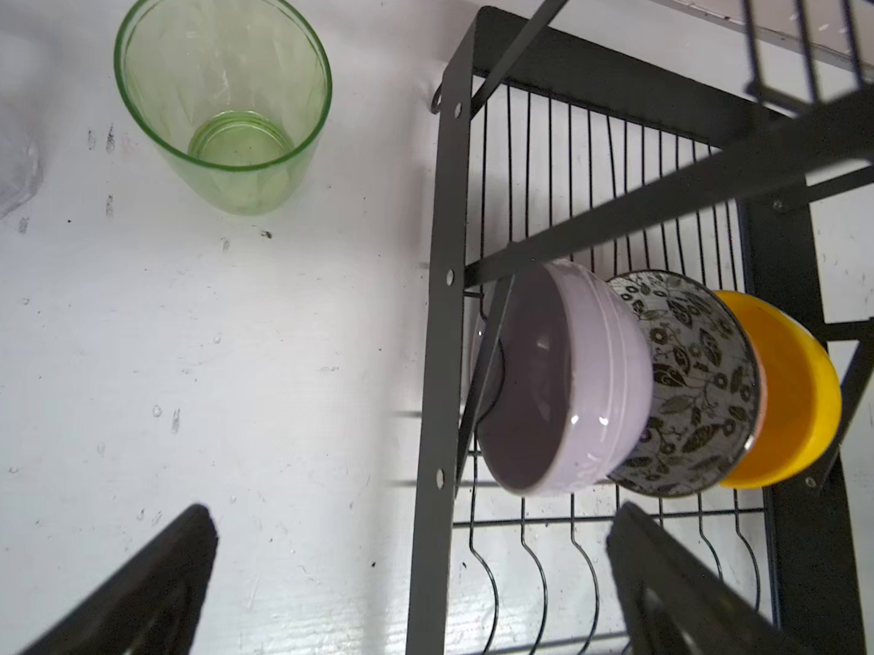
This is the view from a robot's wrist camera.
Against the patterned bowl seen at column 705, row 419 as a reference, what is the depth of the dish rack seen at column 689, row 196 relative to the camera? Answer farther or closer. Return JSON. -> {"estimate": "closer"}
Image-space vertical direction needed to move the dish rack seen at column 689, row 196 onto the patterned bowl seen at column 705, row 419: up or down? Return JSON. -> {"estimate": "down"}
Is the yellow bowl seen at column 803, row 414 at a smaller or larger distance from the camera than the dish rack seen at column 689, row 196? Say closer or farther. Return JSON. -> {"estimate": "farther"}
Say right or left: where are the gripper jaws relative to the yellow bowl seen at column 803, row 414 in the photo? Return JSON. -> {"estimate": "left"}
